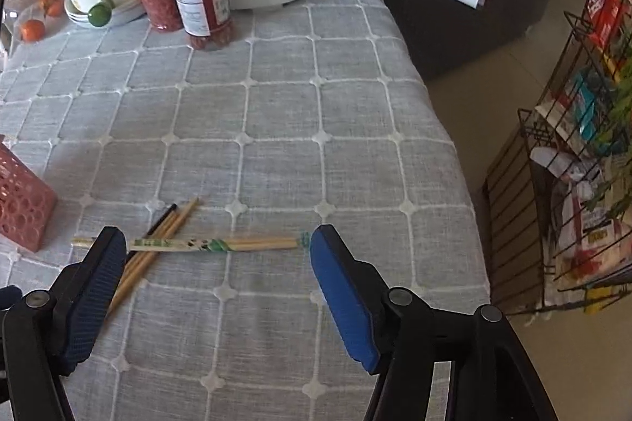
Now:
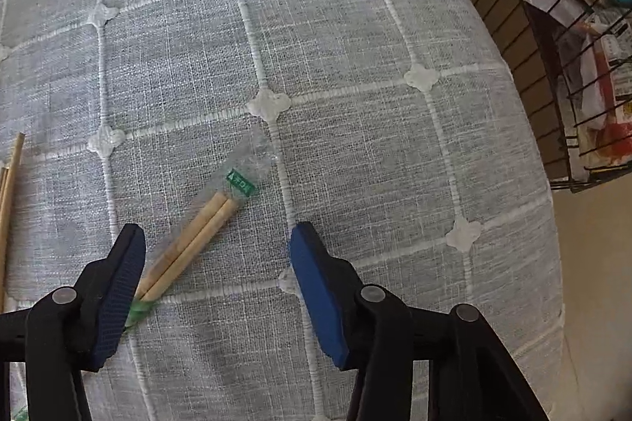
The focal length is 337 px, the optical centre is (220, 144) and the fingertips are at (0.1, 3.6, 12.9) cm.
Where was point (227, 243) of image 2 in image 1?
[289, 271]
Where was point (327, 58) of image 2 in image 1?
[359, 191]
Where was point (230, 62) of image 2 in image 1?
[310, 184]
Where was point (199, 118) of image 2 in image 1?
[288, 208]
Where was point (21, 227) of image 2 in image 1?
[175, 241]
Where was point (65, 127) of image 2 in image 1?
[212, 195]
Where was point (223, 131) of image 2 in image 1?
[299, 217]
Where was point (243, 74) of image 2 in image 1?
[315, 191]
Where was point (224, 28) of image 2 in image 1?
[310, 165]
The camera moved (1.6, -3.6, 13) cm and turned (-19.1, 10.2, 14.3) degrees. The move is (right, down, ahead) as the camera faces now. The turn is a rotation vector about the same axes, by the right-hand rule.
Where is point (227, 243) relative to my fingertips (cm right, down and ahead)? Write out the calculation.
Match in image 1: (289, 271)
Lens distortion: small
Without the rotation = (289, 271) rotated by (19.1, -10.2, -14.3) degrees = (239, 141)
Shift in y = 141 - 243 = -102 px
Pixels from centre = 141 - 144 = -3 px
Depth = (focal length · move down - pixels from centre · move ahead) / shift = (337 · (-3.6) - (-3) · 13) / (-102) = (-1213.2 - (-39)) / (-102) = -1174.2 / (-102) = 11.5 cm
Right of the camera = (x - centre x) · depth / focal length = (227 - 220) · 11.5 / 337 = 0.2 cm
Down from the camera = (y - centre y) · depth / focal length = (243 - 144) · 11.5 / 337 = 3.4 cm
Offset = (right, down, depth) - fingertips = (0.2, 3.4, 11.5) - (0.1, 3.6, 12.9) = (0.1, -0.2, -1.4) cm
Between the fingers? yes
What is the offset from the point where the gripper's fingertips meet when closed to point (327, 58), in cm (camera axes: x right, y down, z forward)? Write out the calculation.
Match in image 1: (359, 191)
Lens distortion: too large to triangulate
Depth by eye ≈ 13.6 cm
Right of the camera ≈ 4.6 cm
Down from the camera ≈ -3.7 cm
Offset = (right, down, depth) - fingertips = (4.6, -3.7, 13.6) - (0.1, 3.6, 12.9) = (4.5, -7.3, 0.7) cm
Between the fingers? no
